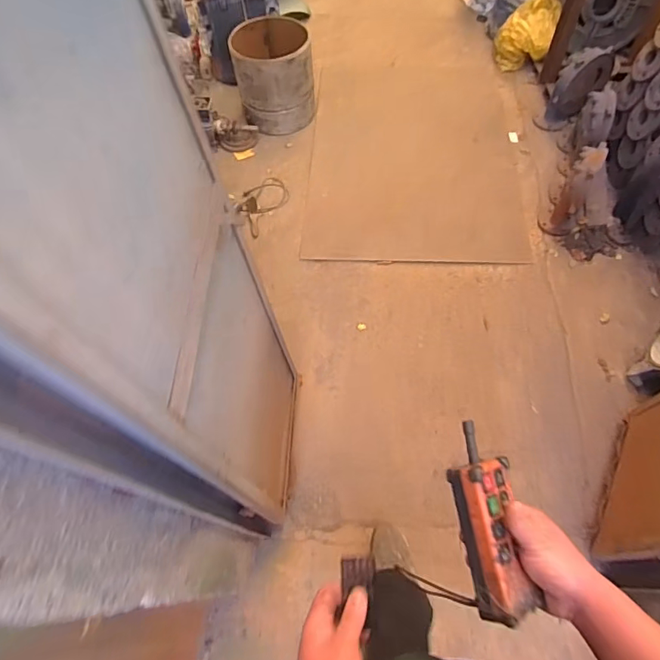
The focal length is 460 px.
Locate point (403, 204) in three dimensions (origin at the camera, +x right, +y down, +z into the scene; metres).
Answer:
(0.349, -0.591, 2.129)

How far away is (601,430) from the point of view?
160.6cm

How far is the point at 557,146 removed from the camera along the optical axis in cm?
224.4

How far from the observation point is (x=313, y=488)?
5.211ft

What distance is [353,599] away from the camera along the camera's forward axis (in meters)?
0.529

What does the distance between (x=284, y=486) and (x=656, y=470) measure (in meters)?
1.052

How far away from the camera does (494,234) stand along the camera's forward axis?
202.5cm

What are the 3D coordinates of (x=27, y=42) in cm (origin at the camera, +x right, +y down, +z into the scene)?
(-26.6, -25.3, 39.6)

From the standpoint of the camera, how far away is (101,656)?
0.949m

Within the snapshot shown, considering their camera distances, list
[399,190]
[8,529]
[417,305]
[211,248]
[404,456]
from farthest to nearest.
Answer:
[399,190], [417,305], [404,456], [211,248], [8,529]

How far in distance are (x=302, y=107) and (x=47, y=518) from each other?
2.244 metres

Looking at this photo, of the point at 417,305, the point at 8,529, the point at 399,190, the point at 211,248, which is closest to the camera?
the point at 8,529

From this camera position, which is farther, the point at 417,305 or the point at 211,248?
the point at 417,305

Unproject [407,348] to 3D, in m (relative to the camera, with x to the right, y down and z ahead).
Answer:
(0.307, 0.070, 1.812)

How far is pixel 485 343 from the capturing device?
5.934 ft

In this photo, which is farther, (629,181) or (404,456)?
(629,181)

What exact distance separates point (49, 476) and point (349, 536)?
118.2 centimetres

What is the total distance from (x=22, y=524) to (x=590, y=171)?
196.5 centimetres

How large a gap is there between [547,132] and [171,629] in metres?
2.569

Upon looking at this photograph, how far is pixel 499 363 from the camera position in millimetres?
1765

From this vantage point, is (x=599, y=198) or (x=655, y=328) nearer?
(x=655, y=328)

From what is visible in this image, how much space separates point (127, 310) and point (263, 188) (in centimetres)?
179.7

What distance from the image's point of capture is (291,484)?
1.557m
